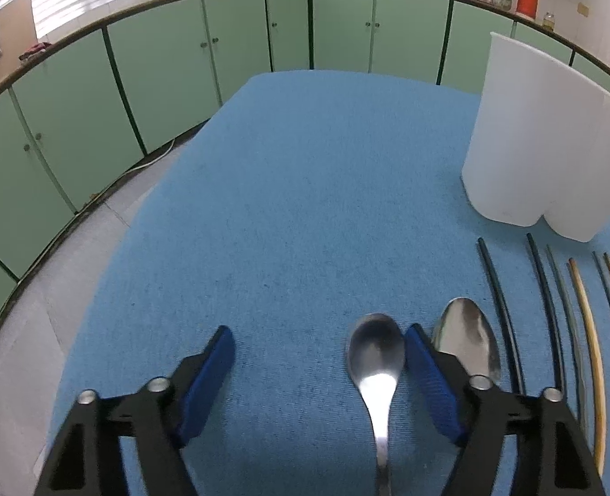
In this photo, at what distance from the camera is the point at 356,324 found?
0.122 m

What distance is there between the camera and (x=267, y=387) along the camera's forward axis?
11.0cm

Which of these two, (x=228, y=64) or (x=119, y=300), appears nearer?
(x=119, y=300)

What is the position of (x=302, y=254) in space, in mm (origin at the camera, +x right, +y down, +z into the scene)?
(-2, 4, 152)

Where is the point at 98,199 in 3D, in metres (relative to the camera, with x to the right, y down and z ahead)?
(-0.948, -0.225, 0.990)

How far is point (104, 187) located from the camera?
3.211ft

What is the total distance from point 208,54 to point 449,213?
4.574 ft

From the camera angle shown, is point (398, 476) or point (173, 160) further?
point (173, 160)

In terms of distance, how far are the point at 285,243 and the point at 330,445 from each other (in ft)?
0.356

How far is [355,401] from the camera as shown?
10.4 centimetres

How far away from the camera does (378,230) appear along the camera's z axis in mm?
160

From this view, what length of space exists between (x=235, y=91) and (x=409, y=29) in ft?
3.567

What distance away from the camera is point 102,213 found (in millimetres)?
974

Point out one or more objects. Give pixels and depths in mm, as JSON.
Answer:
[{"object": "blue-clothed counter", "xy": [297, 201], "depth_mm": 178}, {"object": "small shiny steel spoon", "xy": [376, 367], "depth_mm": 107}]

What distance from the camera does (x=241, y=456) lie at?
9.0cm

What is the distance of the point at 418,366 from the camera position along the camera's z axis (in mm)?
94

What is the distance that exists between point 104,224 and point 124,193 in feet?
0.599

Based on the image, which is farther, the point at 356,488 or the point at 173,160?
the point at 173,160
